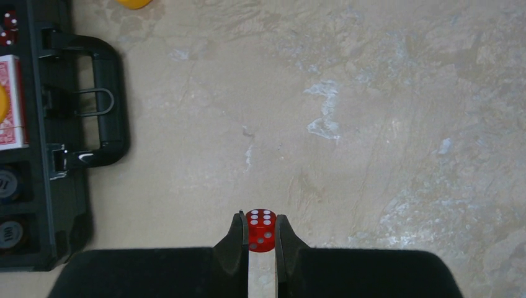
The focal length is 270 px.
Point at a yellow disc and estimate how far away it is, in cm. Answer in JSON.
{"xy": [4, 99], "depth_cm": 25.5}
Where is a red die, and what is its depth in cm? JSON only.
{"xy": [260, 216], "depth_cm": 13.8}
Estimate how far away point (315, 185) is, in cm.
27.0
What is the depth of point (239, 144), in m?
0.283
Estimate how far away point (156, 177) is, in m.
0.298
